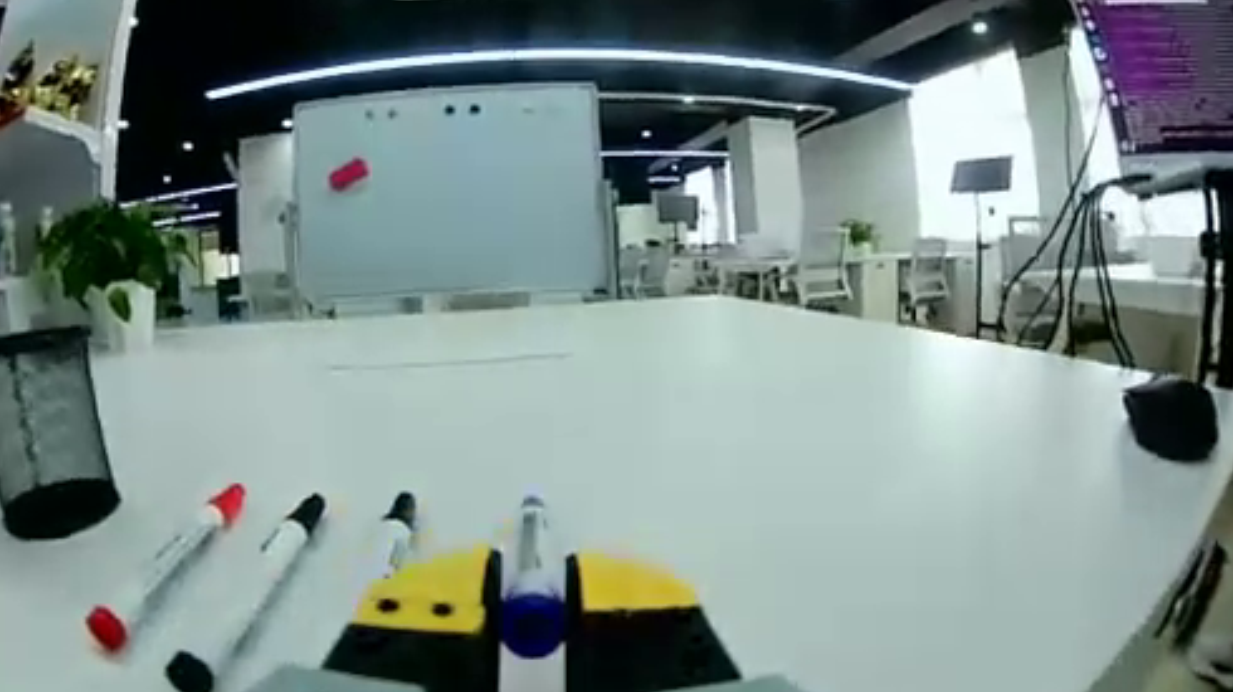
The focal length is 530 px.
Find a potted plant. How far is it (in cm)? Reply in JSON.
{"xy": [106, 252], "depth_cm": 74.7}
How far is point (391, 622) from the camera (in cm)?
7.0
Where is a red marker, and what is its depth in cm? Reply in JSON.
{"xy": [142, 600], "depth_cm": 11.9}
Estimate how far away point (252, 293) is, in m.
3.541
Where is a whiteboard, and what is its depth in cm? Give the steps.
Position in the image: (476, 197)
Edge pixels: (449, 90), (454, 291)
Apparent span = √((454 − 449)² + (291 − 90)²) = 201 px
Actual span ≈ 57.2 cm
Depth = focal length × actual span / apparent span = 530 × 57.2 / 201 = 150.8 cm
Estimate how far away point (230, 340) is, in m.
0.884
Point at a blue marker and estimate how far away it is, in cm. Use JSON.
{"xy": [532, 630], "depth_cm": 8.8}
